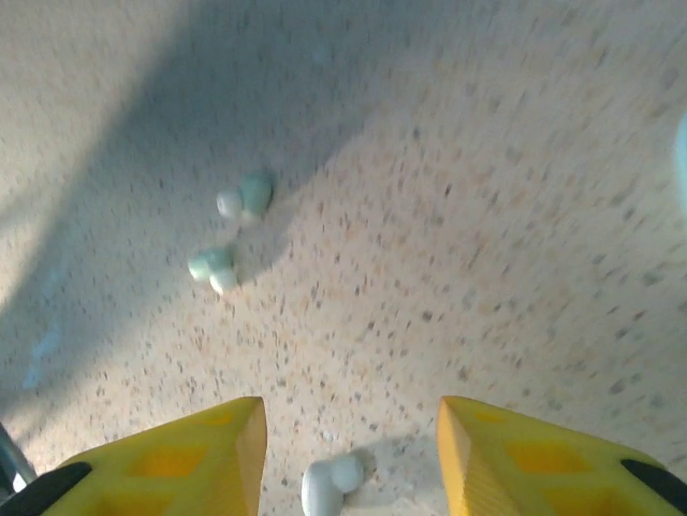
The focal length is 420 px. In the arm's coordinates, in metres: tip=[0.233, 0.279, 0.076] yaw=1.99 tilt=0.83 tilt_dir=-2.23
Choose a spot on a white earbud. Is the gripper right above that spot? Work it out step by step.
White earbud: at (331, 486)
Where the gripper would land: (436, 399)
Error right in the picture: about -0.043 m
Error up in the picture: about -0.033 m
Picture right, in the arm's axes = (cos(yaw), sin(yaw)) = (cos(1.99), sin(1.99)) = (-0.407, 0.913)
Picture up, in the arm's axes = (-sin(yaw), cos(yaw)) = (-0.913, -0.407)
Move = error right * picture right + error up * picture up = -0.043 * (-0.407, 0.913) + (-0.033) * (-0.913, -0.407) = (0.048, -0.026) m
Goal = tip + move = (0.233, 0.279) + (0.048, -0.026) = (0.281, 0.253) m
Length of the move = sqrt(0.048^2 + (-0.026)^2) = 0.055 m
Lined up (within 0.02 m)? 0.055 >= 0.02, so no
